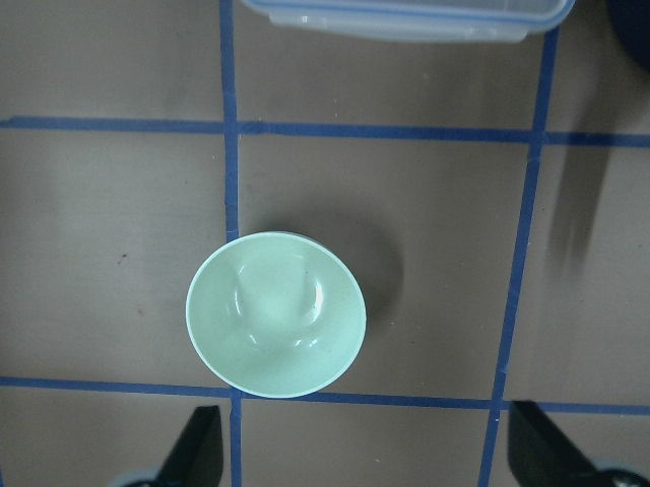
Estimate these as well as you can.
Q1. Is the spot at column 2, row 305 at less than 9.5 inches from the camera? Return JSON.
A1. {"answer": false}

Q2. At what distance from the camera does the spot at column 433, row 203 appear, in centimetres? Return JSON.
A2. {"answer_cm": 37.7}

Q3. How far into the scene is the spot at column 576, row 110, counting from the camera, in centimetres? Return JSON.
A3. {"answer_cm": 35.3}

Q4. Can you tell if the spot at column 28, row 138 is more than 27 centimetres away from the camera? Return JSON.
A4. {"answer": true}

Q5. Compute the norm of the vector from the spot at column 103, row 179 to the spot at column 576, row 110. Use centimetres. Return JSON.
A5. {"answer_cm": 37.4}

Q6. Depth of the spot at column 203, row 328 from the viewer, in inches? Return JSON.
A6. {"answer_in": 14.4}

